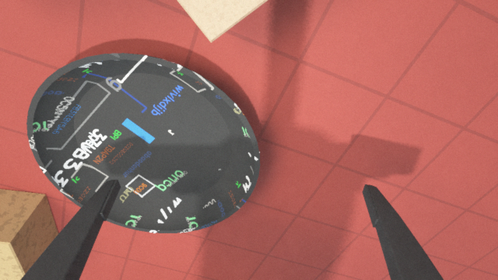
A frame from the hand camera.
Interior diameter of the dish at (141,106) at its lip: 0.107 m
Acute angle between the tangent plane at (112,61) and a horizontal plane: 53°
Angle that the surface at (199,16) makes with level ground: 1°
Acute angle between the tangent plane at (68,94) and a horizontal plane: 43°
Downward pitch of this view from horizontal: 54°
